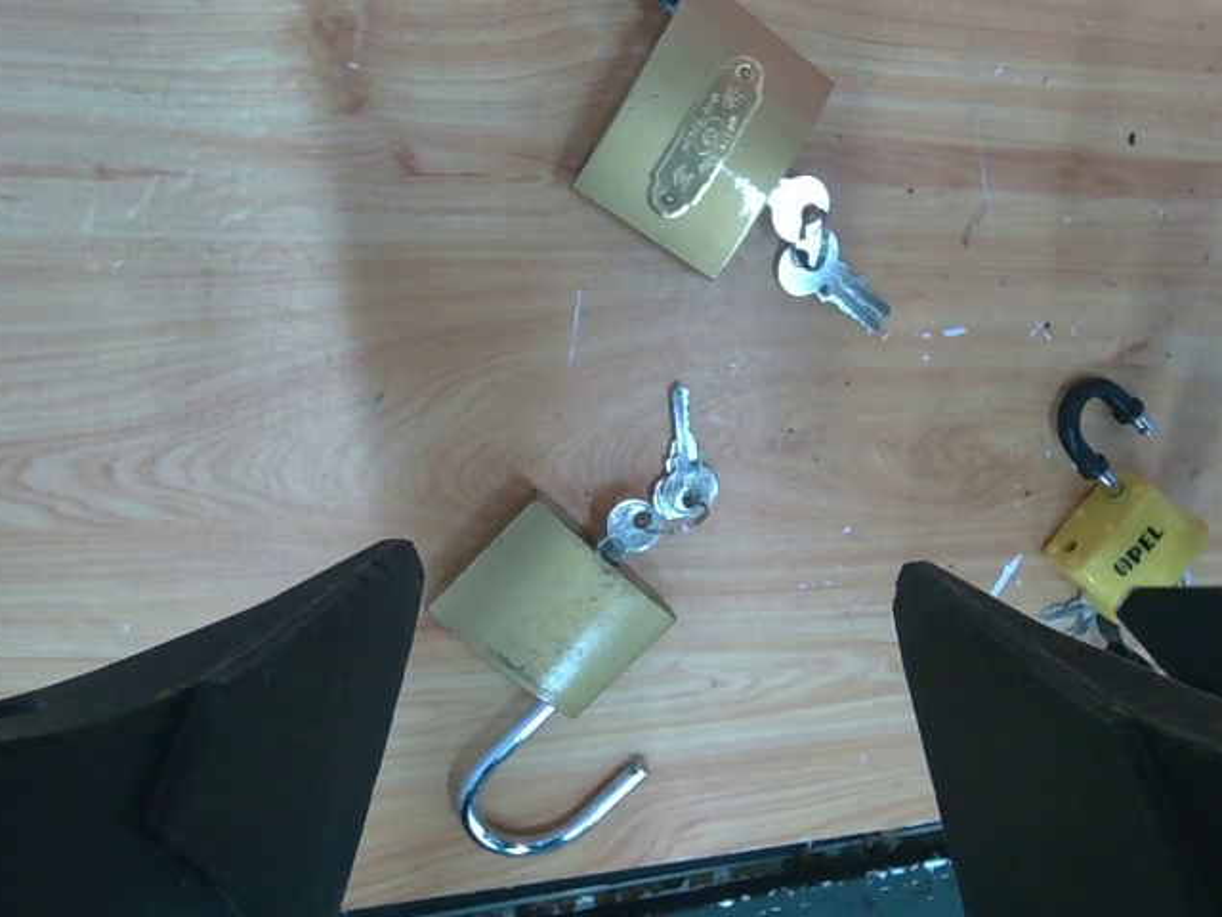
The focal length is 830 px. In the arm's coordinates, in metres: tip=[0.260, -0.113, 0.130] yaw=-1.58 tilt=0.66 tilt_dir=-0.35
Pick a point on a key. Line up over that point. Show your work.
Key: at (674, 469)
Spot straight below the gripper: (565, 429)
Error right in the image ~ 0.035 m
Error up in the image ~ -0.014 m
Image right, in the arm's axes = (cos(yaw), sin(yaw)) = (cos(-1.58), sin(-1.58)) = (-0.009, -1.000)
Image up, in the arm's axes = (-sin(yaw), cos(yaw)) = (1.000, -0.009)
Move = error right * image right + error up * image up = 0.035 * (-0.009, -1.000) + (-0.014) * (1.000, -0.009) = (-0.014, -0.035) m
Goal = tip + move = (0.260, -0.113) + (-0.014, -0.035) = (0.246, -0.148) m
Length of the move = sqrt((-0.014)**2 + (-0.035)**2) = 0.038 m
Lined up already (within 0.02 m)? 0.038 >= 0.02, so no
